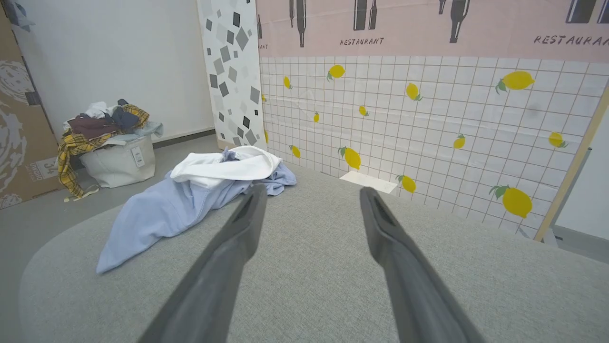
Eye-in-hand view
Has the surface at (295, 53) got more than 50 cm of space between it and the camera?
Yes.
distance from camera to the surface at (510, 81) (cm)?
Its depth is about 63.7 cm.
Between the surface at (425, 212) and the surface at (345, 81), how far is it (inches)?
~27.7 in
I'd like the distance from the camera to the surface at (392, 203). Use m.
The camera is 0.424 m from the surface at (392, 203).
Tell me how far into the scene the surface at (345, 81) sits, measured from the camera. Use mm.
Close to 949 mm.
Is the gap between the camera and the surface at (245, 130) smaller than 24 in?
No.
